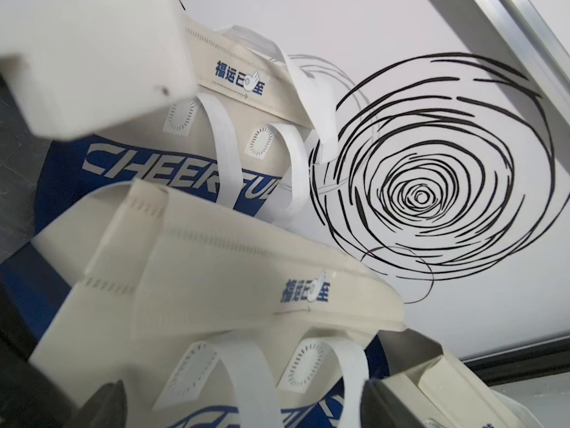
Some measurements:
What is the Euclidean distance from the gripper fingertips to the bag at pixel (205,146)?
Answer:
Roughly 8.5 inches.
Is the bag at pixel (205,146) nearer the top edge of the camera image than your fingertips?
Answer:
Yes.
